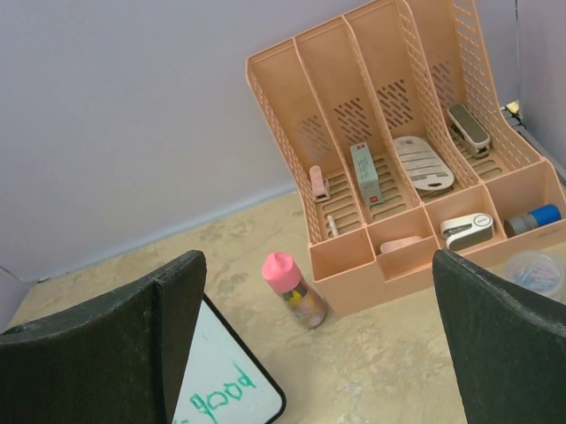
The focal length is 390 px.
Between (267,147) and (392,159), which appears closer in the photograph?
(392,159)

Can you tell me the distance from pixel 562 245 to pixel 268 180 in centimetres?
52.6

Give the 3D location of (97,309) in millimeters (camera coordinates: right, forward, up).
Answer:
(-42, 91, -22)

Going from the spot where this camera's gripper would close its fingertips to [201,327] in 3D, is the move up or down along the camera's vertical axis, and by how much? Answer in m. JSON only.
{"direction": "down", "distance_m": 0.110}

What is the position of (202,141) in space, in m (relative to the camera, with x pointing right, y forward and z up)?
(-0.147, 0.738, 0.131)

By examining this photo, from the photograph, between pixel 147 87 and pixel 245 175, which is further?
pixel 245 175

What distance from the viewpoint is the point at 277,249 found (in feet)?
2.244

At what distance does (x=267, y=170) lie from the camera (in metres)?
0.778

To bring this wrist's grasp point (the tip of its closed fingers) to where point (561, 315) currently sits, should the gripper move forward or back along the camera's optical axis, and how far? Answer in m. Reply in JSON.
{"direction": "back", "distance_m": 0.071}

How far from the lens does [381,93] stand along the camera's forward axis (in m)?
0.650

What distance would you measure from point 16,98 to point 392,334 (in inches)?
27.97

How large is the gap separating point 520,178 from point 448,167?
0.534 ft

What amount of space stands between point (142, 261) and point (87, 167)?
0.218 meters

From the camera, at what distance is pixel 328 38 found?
590 millimetres

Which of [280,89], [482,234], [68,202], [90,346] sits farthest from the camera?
[68,202]

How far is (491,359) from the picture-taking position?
3.73 inches

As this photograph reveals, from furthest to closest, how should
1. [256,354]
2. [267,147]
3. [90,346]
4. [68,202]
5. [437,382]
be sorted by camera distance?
[68,202]
[267,147]
[256,354]
[437,382]
[90,346]

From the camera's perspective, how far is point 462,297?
4.53 inches

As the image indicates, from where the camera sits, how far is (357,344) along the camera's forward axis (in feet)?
1.598

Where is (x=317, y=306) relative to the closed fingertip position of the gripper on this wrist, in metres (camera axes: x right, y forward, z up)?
(0.033, 0.363, -0.109)

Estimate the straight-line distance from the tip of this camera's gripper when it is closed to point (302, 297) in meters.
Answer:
0.356

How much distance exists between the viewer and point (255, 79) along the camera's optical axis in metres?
0.608

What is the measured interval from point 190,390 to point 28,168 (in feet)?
1.934

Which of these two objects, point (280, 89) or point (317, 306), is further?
point (280, 89)

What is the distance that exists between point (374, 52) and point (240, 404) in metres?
0.540

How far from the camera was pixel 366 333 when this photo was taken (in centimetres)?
49.2

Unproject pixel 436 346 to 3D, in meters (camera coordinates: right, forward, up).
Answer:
(0.183, 0.438, -0.161)
